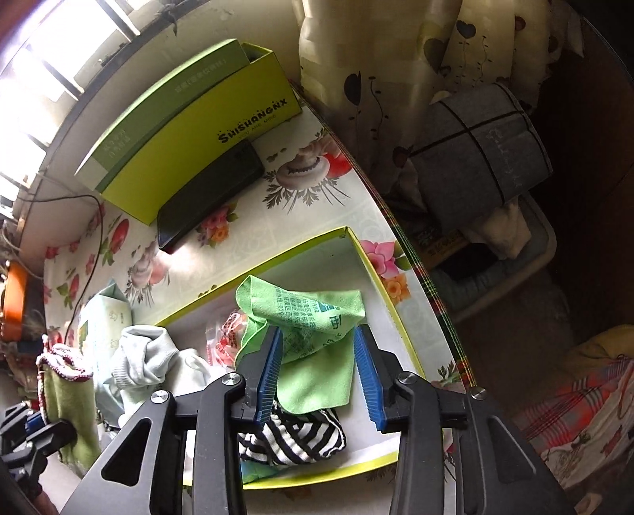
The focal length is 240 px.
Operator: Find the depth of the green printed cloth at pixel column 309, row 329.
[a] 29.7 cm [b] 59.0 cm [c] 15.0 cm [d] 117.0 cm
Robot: [c] 15.0 cm
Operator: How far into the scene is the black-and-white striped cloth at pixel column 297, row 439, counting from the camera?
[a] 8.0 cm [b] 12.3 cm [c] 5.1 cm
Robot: [b] 12.3 cm
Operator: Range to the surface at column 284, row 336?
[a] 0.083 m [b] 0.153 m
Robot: [b] 0.153 m
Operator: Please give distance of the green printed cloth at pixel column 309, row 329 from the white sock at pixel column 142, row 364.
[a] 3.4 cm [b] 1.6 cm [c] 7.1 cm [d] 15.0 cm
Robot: [d] 15.0 cm
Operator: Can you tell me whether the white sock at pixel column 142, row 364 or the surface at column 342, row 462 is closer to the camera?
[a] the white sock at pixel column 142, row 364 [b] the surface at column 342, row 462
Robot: [b] the surface at column 342, row 462
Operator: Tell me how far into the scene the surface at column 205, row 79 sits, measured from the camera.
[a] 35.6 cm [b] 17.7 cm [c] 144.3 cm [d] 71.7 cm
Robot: [b] 17.7 cm
